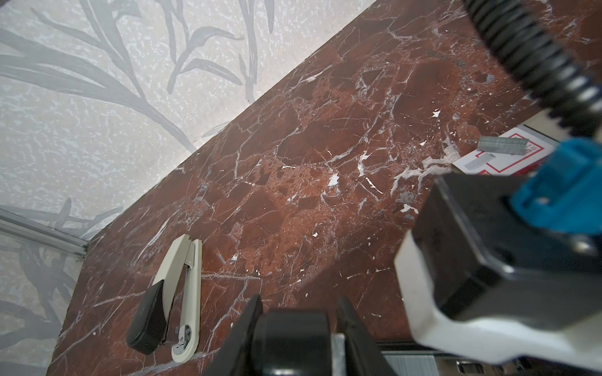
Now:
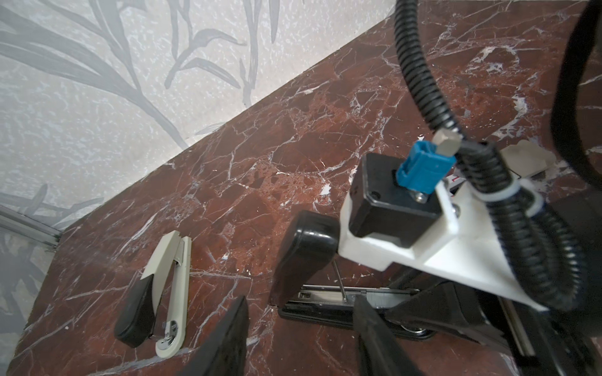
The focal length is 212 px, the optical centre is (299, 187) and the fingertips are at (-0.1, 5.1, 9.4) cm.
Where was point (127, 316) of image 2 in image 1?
[138, 324]
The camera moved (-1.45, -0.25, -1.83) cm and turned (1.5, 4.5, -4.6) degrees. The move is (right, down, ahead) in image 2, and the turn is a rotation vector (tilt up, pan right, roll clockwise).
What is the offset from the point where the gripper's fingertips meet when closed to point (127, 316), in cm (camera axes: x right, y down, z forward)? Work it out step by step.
Same point in image 1: (138, 324)
Lens distortion: small
Without the rotation = (138, 324) rotated by (-1.5, -4.5, 4.6) degrees = (95, 327)
Parallax in x = 95 - 127 = -32 px
Pixels from centre = 95 - 299 = -204 px
Depth = (focal length * move right - pixels from centre * move ahead) / parallax = (212 * (-1.45) - (-204) * (-1.83)) / (-32) = (-307.4 - 373.32) / (-32) = -680.72 / (-32) = 21.3 cm
Right of the camera ~ -17.4 cm
Down from the camera ~ 12.3 cm
Offset = (right, down, depth) - fingertips = (-17.4, 12.3, 21.3) - (-0.1, 5.1, 9.4) = (-17.3, 7.2, 11.9) cm
Is that point where the fingertips would close? no
